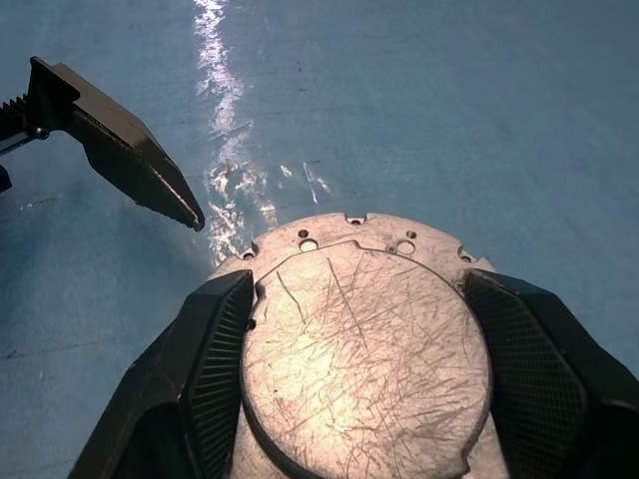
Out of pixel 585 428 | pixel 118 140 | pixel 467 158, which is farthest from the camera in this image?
pixel 467 158

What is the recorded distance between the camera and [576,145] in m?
0.208

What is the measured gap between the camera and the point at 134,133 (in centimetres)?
12.0

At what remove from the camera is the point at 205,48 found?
24.2 centimetres

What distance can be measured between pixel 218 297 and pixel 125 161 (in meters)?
0.068

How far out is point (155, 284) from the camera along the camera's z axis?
15.4 centimetres

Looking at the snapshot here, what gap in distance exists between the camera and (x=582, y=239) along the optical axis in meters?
0.182

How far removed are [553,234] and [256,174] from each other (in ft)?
0.470

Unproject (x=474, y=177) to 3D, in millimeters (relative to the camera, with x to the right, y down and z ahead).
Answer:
(81, -32, 198)

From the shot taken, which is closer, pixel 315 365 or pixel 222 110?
pixel 315 365

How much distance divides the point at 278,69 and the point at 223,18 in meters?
0.064

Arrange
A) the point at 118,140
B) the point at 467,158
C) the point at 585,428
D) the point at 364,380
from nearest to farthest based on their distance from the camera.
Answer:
the point at 585,428, the point at 364,380, the point at 118,140, the point at 467,158

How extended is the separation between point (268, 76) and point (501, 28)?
167mm

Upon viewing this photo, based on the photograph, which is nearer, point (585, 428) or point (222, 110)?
point (585, 428)

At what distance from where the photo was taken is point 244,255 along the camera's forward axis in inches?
4.55

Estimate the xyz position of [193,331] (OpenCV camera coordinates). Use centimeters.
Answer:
(-2.2, 1.7, 7.2)

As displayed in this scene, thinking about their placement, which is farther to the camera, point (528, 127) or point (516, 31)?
point (516, 31)

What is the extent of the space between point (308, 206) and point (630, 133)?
0.601 feet

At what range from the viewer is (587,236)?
182 mm

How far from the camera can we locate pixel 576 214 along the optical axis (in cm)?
18.8

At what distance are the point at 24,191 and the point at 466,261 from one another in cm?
18.5

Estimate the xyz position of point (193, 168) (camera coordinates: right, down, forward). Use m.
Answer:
(-0.058, -0.035, 0.189)

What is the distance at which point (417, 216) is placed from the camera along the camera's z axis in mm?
185
